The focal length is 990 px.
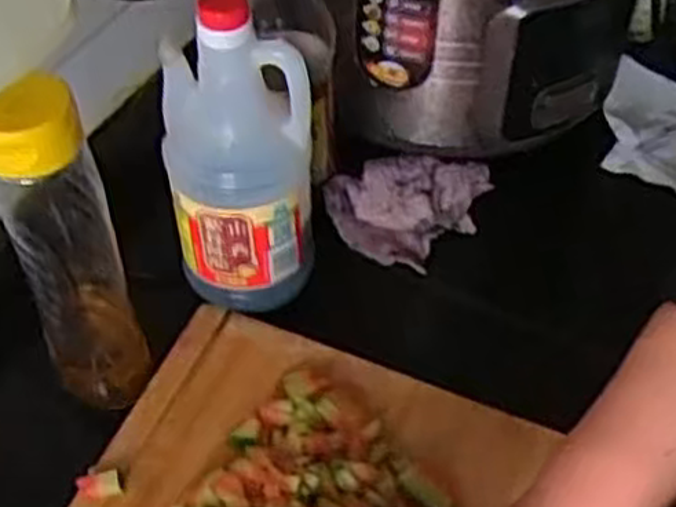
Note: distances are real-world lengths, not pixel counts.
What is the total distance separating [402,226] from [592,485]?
0.335m

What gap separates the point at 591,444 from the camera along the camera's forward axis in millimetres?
381

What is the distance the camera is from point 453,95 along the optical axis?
66.7 centimetres

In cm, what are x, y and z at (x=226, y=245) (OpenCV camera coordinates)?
(-6.7, -0.4, 59.4)

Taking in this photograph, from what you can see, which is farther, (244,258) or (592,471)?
(244,258)

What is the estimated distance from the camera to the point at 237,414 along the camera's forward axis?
0.593 metres

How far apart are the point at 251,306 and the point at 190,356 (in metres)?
0.053

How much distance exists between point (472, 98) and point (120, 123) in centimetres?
25.0

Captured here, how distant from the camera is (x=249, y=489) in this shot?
0.527m

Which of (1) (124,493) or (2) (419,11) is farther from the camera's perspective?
(2) (419,11)

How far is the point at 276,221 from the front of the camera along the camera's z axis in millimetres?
588

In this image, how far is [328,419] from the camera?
0.574 metres

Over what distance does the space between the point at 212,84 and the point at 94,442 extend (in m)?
0.257

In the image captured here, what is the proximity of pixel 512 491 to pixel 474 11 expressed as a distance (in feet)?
0.953

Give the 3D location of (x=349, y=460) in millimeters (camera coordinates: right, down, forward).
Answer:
(6, 116, 547)

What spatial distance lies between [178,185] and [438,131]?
0.663ft

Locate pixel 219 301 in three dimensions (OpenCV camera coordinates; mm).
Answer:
(-77, 31, 638)

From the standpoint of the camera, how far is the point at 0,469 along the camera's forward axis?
0.608 meters

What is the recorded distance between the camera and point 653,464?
0.369m

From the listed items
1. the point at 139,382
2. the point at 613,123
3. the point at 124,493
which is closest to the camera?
the point at 124,493

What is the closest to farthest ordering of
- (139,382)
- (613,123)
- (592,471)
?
(592,471) < (139,382) < (613,123)

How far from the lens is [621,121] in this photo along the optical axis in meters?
0.740
